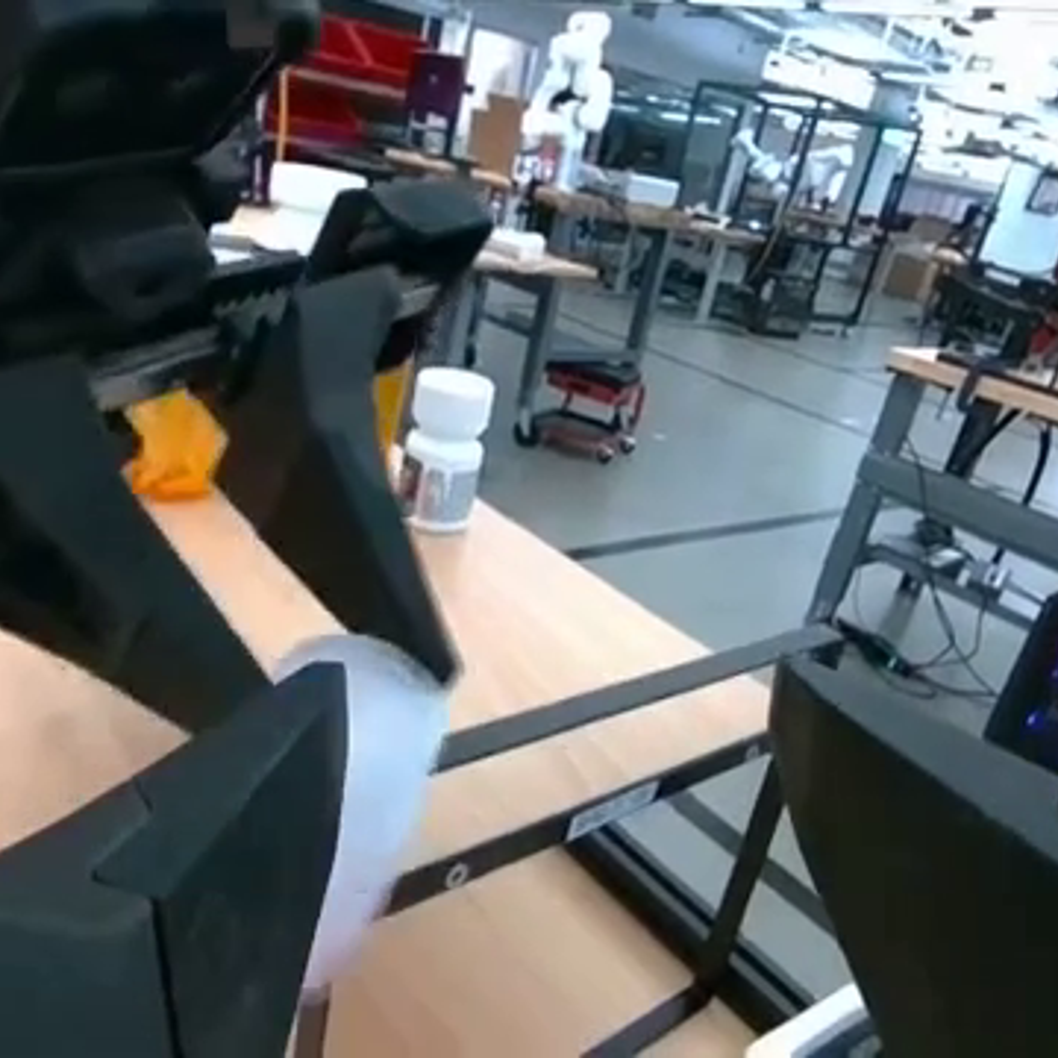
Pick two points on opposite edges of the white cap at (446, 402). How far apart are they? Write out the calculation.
Actual span ≈ 3.4 cm
Opposite edges: (412, 402), (492, 402)
Span in the image = 492 - 412 = 80 px
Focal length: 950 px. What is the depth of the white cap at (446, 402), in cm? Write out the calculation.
Depth = focal length * actual span / span in the image = 950 * 3.4 / 80 = 40.4 cm
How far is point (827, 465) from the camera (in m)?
4.089
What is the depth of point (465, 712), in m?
0.300
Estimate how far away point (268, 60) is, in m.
0.145
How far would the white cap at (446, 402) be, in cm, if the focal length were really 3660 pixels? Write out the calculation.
Depth = focal length * actual span / span in the image = 3660 * 3.4 / 80 = 155.6 cm
